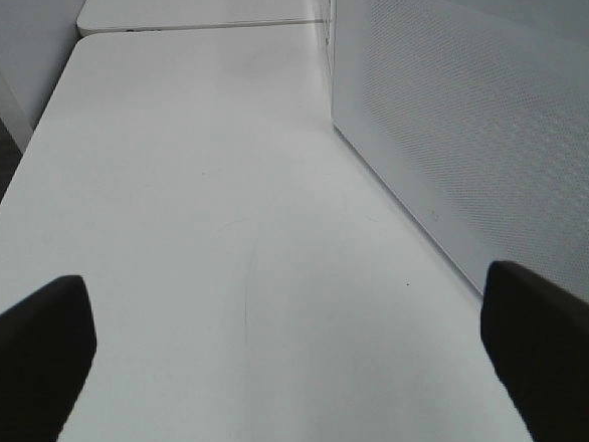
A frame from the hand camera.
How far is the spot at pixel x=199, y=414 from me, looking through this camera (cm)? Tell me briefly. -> 36.9 cm or so.
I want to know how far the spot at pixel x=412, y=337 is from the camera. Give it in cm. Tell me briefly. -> 40.0 cm from the camera.
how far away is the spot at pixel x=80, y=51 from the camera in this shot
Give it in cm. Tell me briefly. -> Around 67.0 cm.
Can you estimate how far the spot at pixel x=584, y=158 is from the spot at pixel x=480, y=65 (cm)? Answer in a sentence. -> I get 8.5 cm.
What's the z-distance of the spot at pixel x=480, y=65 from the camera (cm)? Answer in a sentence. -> It's about 31.0 cm away.
